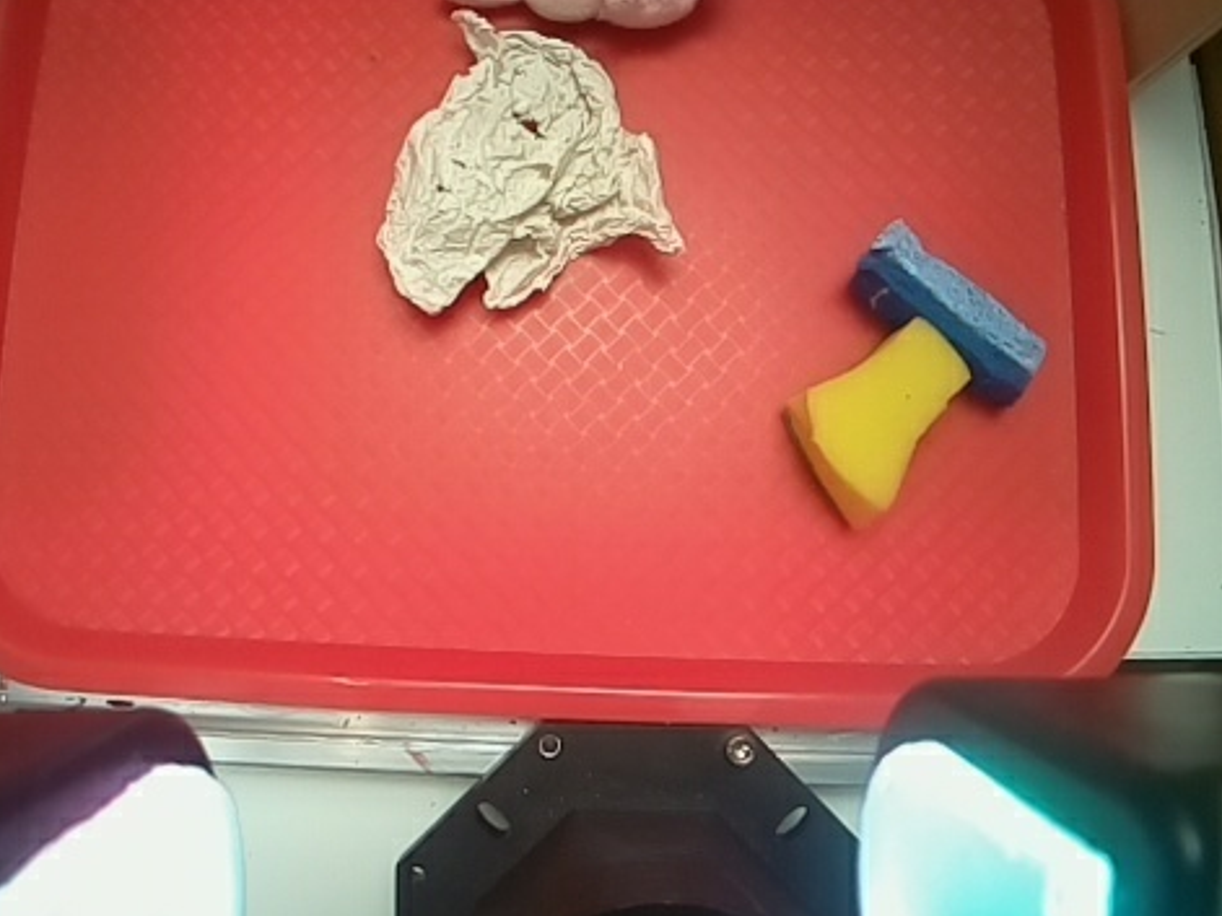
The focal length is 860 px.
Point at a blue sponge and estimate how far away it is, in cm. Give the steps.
Position in the image: (950, 312)
Edge pixels: (868, 252), (1028, 384)
Size in pixels = √((1028 − 868)² + (384 − 252)²) = 207 px
True size ≈ 6.4 cm
Depth = focal length × true size ÷ size in pixels = 860 × 6.4 ÷ 207 = 26.6 cm
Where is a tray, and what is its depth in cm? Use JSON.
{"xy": [247, 525], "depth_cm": 28.5}
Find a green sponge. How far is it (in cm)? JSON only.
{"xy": [880, 421], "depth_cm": 25.7}
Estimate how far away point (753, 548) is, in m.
0.280
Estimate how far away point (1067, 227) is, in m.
0.287
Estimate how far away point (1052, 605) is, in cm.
27.2
